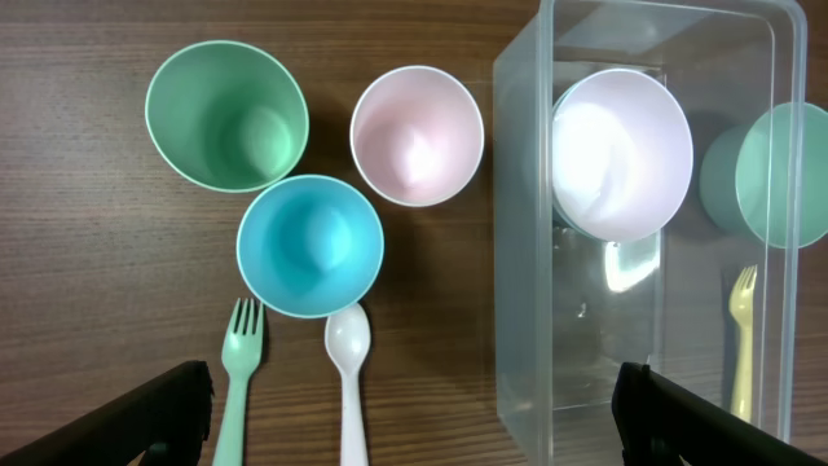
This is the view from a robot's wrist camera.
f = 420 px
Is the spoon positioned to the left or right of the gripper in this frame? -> left
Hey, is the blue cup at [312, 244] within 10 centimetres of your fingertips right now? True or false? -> false
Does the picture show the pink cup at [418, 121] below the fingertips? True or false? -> false
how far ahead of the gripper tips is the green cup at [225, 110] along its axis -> 21.0 centimetres
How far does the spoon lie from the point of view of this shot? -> 30.7 centimetres
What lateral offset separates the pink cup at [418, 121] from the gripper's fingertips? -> right: 0.3 centimetres
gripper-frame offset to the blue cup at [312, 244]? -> left: 7.3 centimetres, down: 6.7 centimetres and forward: 19.6 centimetres
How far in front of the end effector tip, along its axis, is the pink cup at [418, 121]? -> 23.5 centimetres
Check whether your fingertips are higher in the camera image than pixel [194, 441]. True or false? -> true
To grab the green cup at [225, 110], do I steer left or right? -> left
